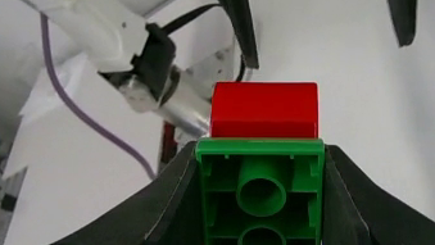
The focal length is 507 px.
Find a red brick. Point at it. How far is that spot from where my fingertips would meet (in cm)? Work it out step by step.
Where the fingertips would meet: at (262, 155), depth ≈ 14.9 cm
Red brick: at (263, 110), depth ≈ 14.7 cm
Forward = object depth - fingertip depth = 14.7 - 14.9 = -0.2 cm
Right of the fingertips ≈ 0.0 cm
Down from the fingertips ≈ -1.3 cm
Distance = √(forward² + right² + down²) = √((-0.2)² + 0.0² + (-1.3)²) = 1.3 cm
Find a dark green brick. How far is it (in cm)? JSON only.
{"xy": [260, 214], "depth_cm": 12.9}
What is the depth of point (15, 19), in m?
1.078
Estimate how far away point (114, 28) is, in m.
0.530
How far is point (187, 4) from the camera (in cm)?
88.3
